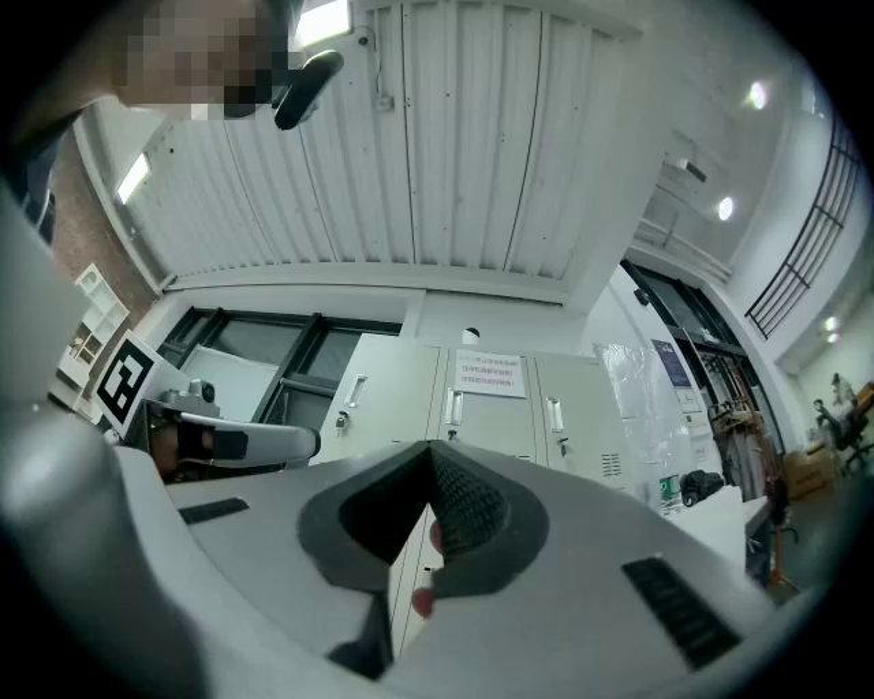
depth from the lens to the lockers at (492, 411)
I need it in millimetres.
Around 546 mm.
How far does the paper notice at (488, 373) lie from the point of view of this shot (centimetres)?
Around 62.1 cm.
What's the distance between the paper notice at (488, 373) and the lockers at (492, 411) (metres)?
Around 0.123 m.
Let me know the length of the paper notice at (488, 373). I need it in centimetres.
Around 21.5 cm.
